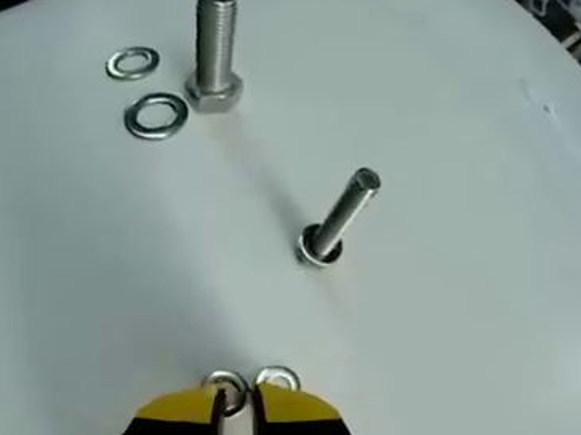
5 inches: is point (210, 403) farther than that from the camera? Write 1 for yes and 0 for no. 0
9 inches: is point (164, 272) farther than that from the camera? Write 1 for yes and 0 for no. 0
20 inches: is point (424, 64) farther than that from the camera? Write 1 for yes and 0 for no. 0
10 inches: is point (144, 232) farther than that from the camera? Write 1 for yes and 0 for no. 0
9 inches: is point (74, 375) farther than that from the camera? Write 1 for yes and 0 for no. 0
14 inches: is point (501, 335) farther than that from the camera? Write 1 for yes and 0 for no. 0
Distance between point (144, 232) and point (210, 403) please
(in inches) 3.2 inches
